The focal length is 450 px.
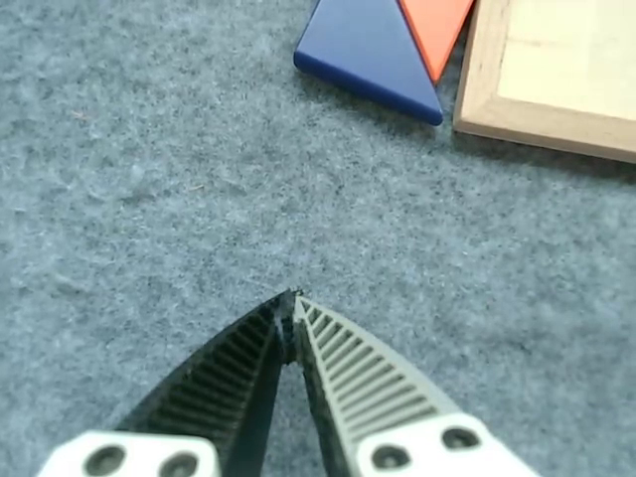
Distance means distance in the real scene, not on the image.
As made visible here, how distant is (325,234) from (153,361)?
6.1cm

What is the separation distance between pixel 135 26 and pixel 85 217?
0.062m

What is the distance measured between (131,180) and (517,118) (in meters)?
0.115

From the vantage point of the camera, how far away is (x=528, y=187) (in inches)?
5.23

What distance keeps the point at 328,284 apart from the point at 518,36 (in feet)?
0.301

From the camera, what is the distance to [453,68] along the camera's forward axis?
0.138m

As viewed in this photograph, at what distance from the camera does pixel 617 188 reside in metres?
0.131

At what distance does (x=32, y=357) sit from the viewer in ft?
0.426

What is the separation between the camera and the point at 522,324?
12.8cm

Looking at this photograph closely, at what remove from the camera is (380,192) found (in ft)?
0.439

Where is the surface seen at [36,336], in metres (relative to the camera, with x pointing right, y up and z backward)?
(-0.081, -0.027, -0.131)

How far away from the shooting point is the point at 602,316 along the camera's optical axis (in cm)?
12.7

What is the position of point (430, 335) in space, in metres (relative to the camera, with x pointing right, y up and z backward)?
(0.033, -0.027, -0.128)

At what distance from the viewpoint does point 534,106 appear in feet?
0.430

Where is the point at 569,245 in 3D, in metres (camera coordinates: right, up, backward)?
(0.073, -0.001, -0.130)

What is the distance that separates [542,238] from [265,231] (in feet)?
0.264

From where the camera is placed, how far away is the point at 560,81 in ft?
0.434
